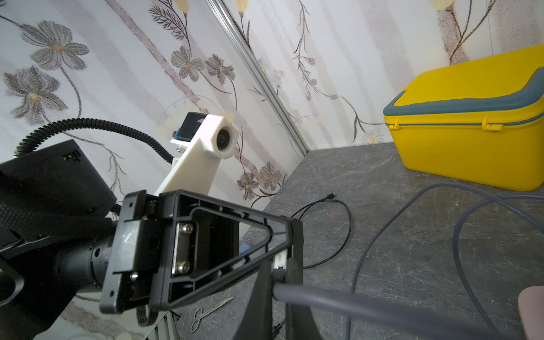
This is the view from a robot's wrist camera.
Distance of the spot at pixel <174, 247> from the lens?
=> Depth: 0.123 meters.
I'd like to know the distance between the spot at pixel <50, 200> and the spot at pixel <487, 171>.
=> It comes to 0.542 meters.
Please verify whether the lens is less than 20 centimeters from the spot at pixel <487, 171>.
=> no
